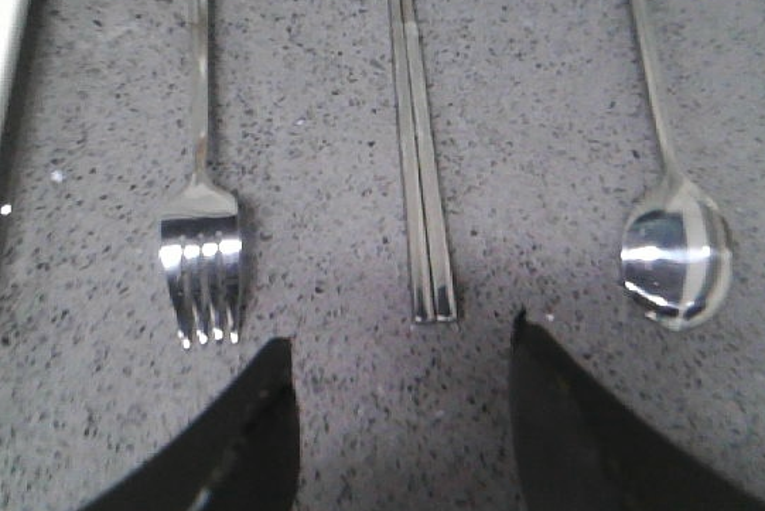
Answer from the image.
Input: Does the fork seen at (200, 221) appear on the right-hand side relative to the gripper? Format: JSON
Output: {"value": false}
Input: The spoon seen at (676, 254) closer than 30 cm to the fingertips? Format: JSON
Output: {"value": true}
Input: What is the depth gap between the gripper fingertips and the fork seen at (200, 221), along the approach direction only? Report lengths in centimetres. Format: JSON
Output: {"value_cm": 10.7}
